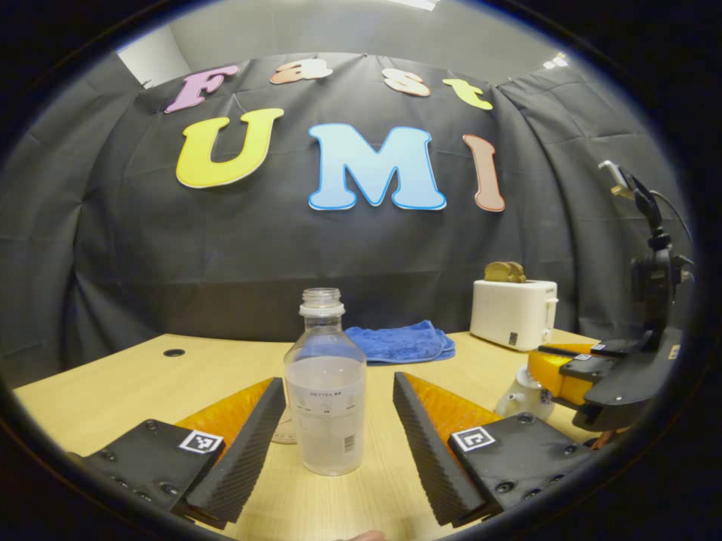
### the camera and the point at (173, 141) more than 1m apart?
no

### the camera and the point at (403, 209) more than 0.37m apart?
yes

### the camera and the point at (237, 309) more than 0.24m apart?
yes

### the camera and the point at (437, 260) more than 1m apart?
no

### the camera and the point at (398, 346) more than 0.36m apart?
yes

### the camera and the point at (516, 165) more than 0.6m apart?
yes

